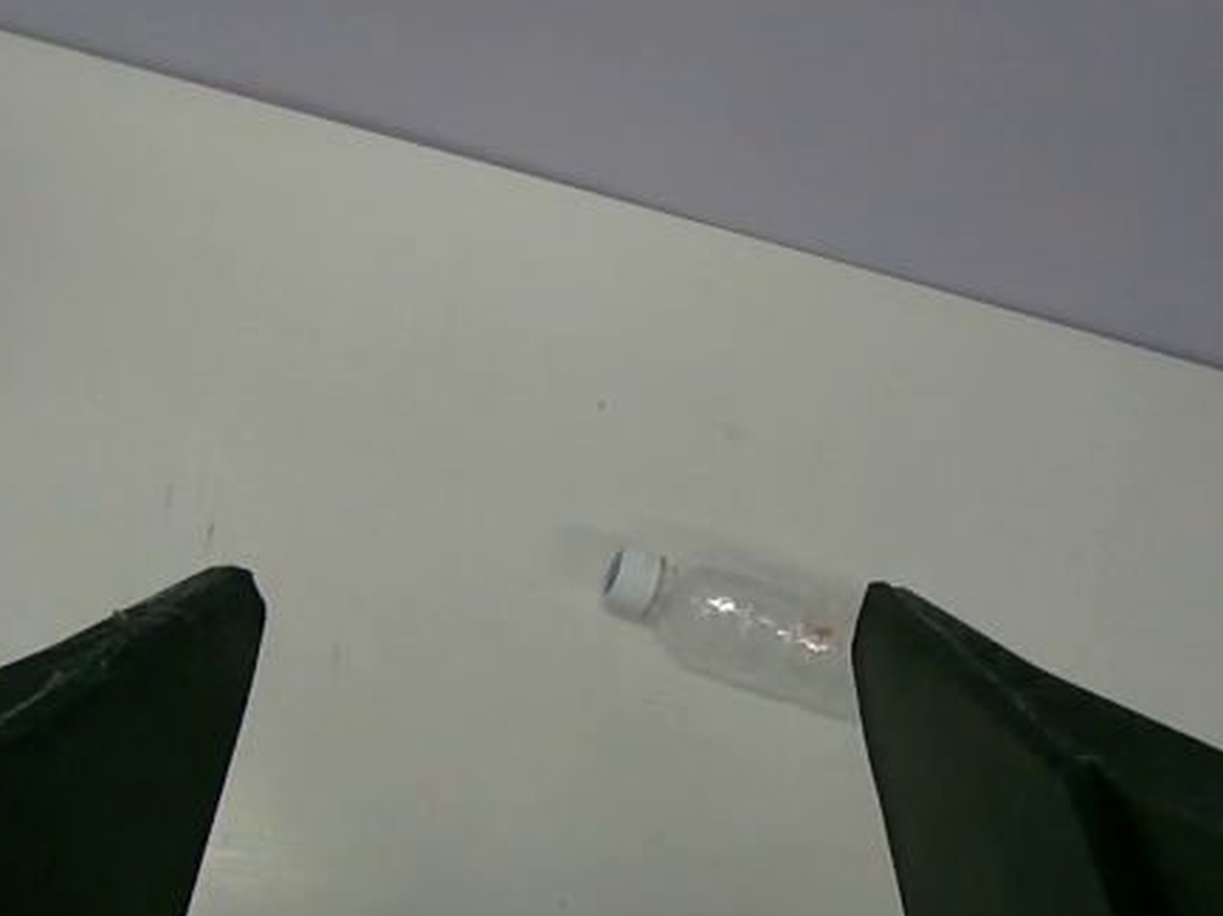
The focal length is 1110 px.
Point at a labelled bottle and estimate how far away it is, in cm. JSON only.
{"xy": [762, 632], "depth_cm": 61.7}
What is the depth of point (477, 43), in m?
0.589
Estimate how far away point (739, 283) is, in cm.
70.1
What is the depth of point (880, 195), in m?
0.671
